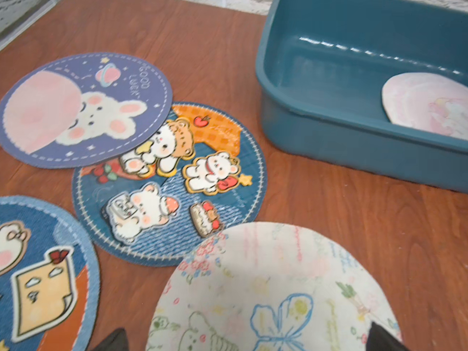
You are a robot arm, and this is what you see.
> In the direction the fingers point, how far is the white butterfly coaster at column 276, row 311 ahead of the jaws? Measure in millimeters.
63 millimeters.
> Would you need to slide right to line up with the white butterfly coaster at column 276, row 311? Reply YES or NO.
YES.
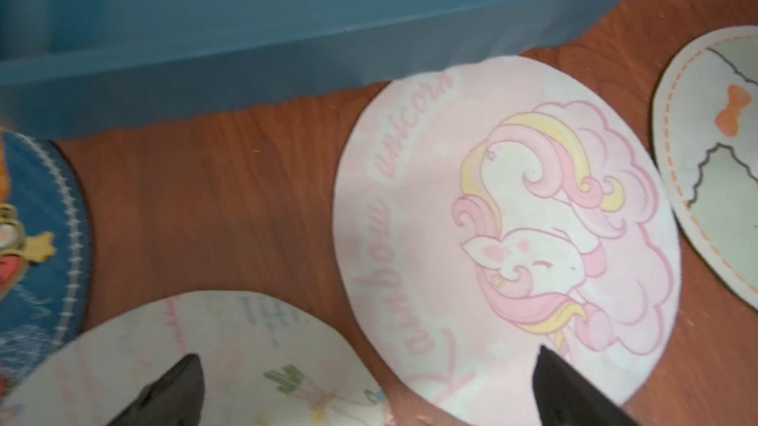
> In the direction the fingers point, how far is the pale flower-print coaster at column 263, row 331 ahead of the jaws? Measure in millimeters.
42 millimeters.
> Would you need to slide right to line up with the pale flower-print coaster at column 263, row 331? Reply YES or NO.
NO.
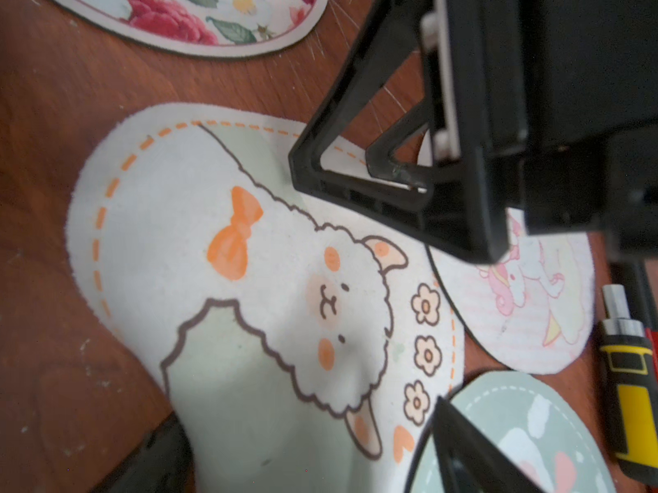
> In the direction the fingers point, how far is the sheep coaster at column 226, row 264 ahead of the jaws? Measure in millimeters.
27 millimeters.
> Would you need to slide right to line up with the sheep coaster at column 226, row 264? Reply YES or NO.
NO.
